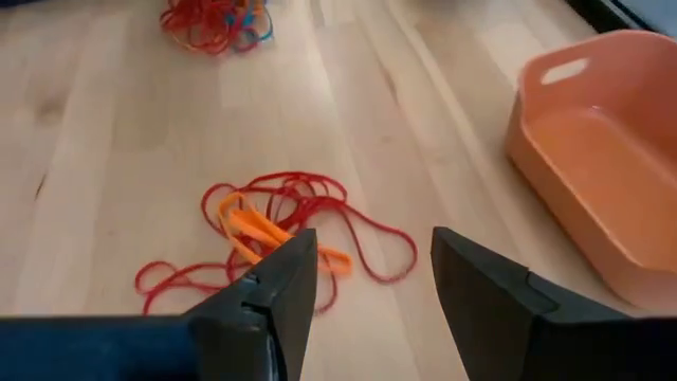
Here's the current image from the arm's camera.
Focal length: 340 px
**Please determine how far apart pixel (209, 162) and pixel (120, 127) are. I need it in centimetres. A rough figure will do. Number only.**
10

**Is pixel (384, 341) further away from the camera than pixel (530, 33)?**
No.

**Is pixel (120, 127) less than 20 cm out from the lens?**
No.

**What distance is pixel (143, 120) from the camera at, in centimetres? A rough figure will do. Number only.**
29

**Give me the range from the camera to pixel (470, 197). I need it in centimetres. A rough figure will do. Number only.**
23

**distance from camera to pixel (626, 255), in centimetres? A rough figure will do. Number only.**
17

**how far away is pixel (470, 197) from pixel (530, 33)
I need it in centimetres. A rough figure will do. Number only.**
18

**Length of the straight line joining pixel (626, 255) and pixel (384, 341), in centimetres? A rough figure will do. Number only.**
13

